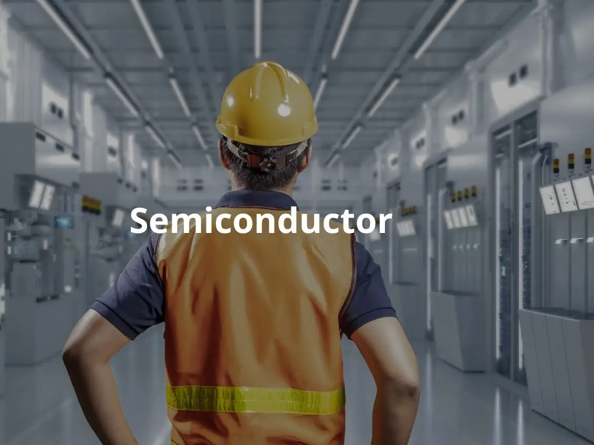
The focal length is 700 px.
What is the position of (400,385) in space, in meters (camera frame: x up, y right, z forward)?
(-0.29, 0.19, 1.26)

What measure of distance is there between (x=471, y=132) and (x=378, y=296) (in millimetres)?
14374

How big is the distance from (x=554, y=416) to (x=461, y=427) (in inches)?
35.7

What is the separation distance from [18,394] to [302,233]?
7.26 metres

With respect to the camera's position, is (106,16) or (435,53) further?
(435,53)

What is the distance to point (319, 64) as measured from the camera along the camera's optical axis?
50.6 feet

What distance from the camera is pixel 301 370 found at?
128 centimetres

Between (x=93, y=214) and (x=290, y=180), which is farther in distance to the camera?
(x=93, y=214)

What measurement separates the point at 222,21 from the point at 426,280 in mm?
6045

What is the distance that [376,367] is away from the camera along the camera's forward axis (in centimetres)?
128

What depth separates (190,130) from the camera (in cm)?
2386

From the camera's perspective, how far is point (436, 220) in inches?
488

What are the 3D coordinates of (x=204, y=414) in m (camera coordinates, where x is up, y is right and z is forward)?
(-0.36, -0.17, 1.29)

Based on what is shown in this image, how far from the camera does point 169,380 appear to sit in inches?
51.4

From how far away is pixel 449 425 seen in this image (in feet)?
21.0

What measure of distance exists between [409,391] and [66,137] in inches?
617

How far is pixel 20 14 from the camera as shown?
11.9 metres

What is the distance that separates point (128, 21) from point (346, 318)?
40.4ft

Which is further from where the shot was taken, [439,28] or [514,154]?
[439,28]

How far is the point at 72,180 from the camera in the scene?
37.9ft

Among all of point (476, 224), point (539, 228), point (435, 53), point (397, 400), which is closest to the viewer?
point (397, 400)

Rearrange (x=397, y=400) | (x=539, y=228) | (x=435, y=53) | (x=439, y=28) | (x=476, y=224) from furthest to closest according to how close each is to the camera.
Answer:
(x=435, y=53)
(x=439, y=28)
(x=476, y=224)
(x=539, y=228)
(x=397, y=400)

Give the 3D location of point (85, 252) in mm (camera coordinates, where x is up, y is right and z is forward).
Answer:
(-580, -4137, 13438)
